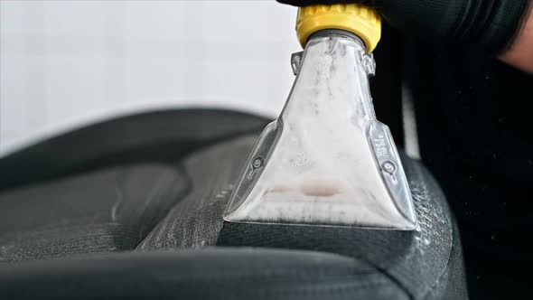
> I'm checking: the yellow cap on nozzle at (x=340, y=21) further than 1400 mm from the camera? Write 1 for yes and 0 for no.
0
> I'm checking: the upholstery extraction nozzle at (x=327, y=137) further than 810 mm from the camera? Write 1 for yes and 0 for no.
0
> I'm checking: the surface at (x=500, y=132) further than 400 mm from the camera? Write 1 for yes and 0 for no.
1
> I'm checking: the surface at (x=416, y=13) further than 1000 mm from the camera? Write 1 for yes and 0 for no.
0
